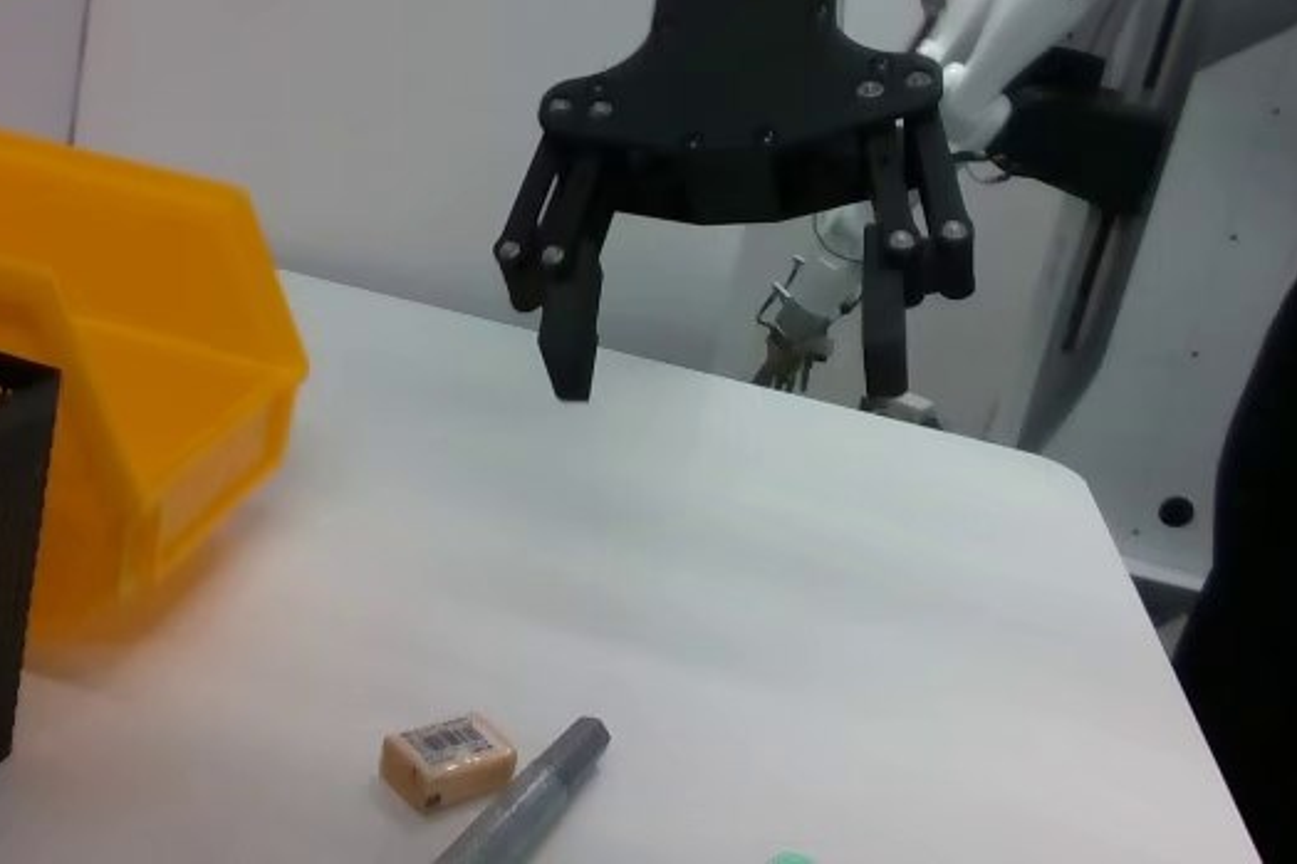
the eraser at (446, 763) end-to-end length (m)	0.036
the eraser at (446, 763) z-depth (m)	0.412
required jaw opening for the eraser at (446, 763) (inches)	0.8
